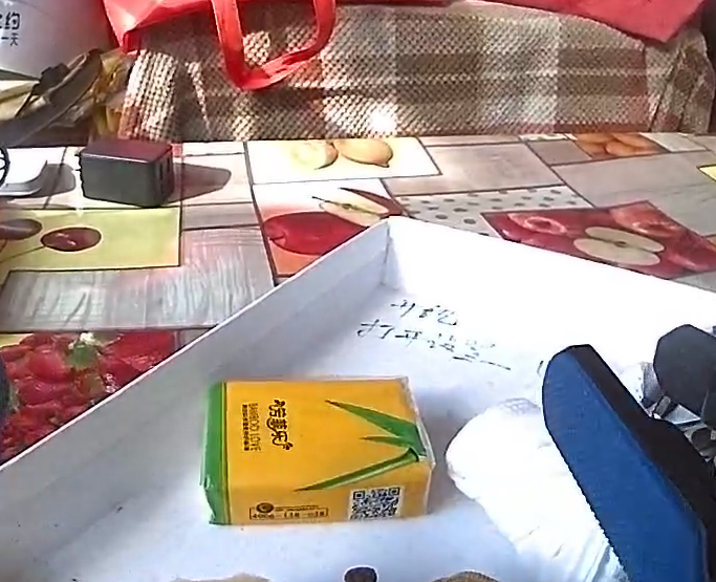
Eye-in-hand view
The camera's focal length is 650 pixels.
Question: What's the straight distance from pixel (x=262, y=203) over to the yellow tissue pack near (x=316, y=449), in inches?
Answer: roughly 11.5 in

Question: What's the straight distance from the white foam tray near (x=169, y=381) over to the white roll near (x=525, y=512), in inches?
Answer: roughly 5.0 in

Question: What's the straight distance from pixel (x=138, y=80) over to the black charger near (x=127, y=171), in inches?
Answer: roughly 10.3 in

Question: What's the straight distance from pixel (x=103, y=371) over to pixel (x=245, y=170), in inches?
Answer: roughly 10.9 in

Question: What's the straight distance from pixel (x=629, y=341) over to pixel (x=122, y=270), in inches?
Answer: roughly 11.1 in

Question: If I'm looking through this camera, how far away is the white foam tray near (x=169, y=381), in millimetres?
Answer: roughly 222 mm

